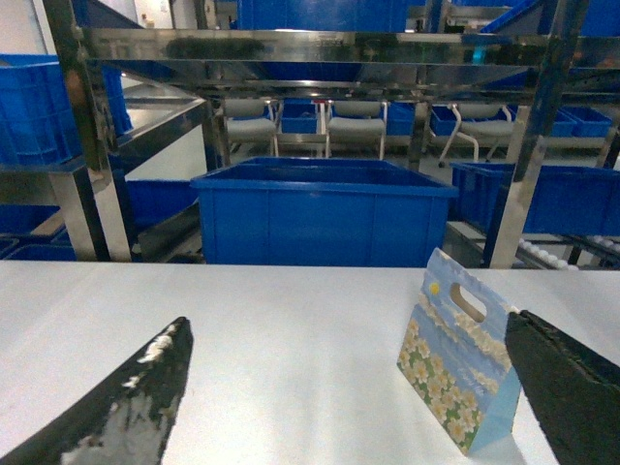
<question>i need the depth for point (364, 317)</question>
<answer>Around 21.2 inches.</answer>
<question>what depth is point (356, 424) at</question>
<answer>The camera is 15.1 inches from point (356, 424).</answer>
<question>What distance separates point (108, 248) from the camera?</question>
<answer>Point (108, 248) sits about 25.8 inches away.</answer>
